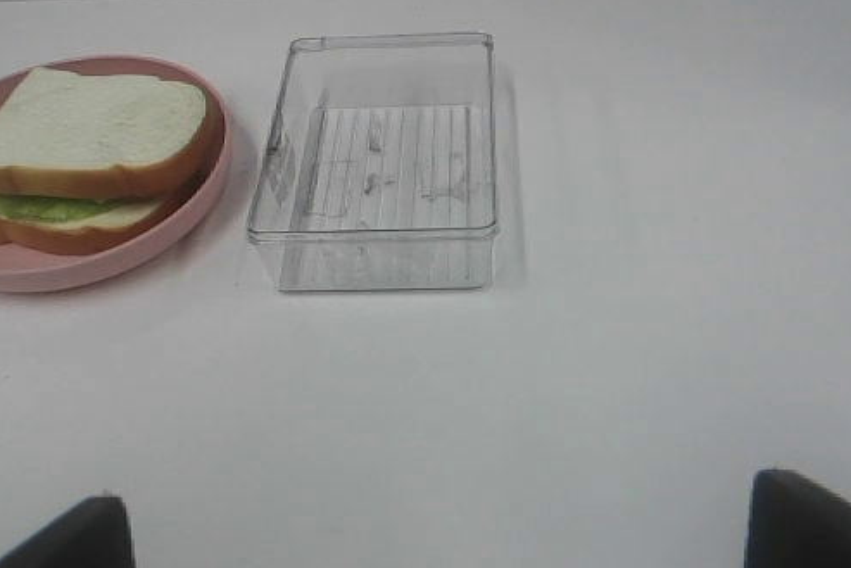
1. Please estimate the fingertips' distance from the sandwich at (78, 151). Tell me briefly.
About 43 cm straight-line.
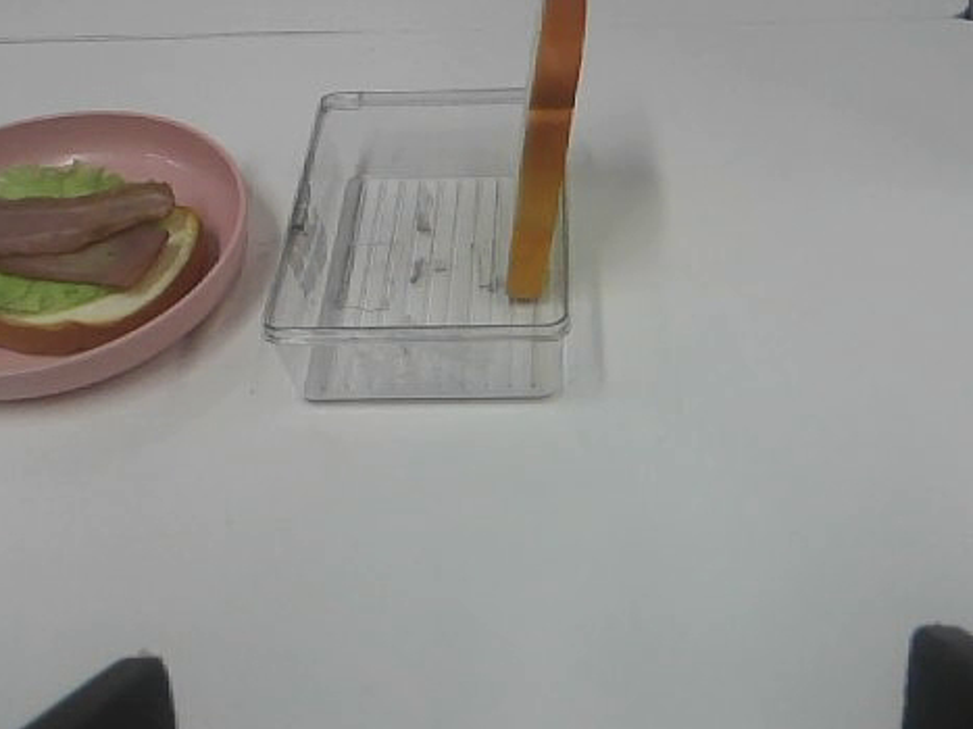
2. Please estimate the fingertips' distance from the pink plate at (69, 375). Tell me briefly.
About 41 cm straight-line.
